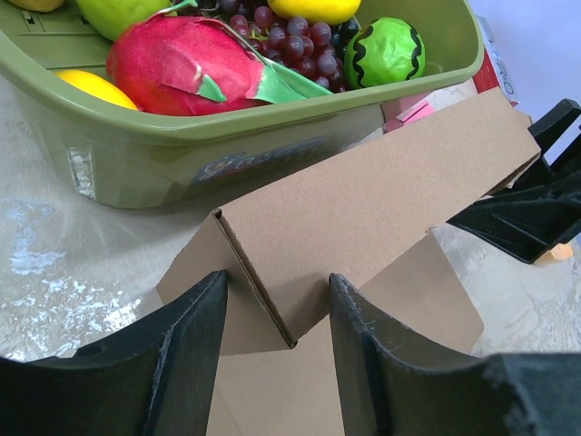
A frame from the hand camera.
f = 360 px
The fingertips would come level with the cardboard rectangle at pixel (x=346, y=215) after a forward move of 3.0 centimeters.
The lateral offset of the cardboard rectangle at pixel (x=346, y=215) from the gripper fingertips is 3.1 centimeters right.
